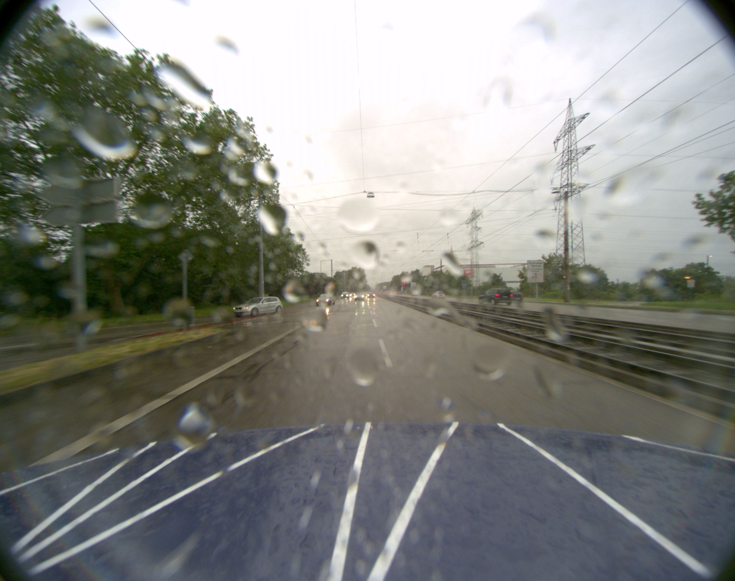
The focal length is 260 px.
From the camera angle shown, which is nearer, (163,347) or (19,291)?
(163,347)

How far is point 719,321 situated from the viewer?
12.6 metres

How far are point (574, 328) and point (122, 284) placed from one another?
27.8 m

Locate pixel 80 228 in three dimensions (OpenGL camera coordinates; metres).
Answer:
(-7.39, 1.67, -6.62)

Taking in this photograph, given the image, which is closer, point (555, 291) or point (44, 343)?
point (44, 343)

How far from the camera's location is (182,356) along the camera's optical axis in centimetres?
792

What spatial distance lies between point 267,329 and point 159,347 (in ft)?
15.0

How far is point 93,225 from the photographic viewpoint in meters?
6.59

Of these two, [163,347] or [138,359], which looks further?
[163,347]

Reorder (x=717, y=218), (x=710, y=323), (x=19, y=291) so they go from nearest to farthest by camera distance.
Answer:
(x=710, y=323) < (x=19, y=291) < (x=717, y=218)

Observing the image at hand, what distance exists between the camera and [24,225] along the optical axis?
16.9 meters

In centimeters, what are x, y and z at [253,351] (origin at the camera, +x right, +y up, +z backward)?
(-340, -170, -757)

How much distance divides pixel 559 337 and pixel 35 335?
23103 millimetres

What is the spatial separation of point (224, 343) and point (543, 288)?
5010 cm

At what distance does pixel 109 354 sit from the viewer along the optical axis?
23.2ft

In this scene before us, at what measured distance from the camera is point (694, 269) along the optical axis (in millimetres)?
40405

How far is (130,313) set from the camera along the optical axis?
64.6 feet

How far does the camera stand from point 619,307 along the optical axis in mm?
21191

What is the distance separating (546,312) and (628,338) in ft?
29.2

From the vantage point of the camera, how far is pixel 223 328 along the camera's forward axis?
13.1 m

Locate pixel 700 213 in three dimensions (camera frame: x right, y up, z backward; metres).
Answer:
(22.96, 5.52, -17.87)

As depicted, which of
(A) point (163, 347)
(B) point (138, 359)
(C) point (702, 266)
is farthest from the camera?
(C) point (702, 266)

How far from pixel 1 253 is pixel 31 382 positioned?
1941 centimetres
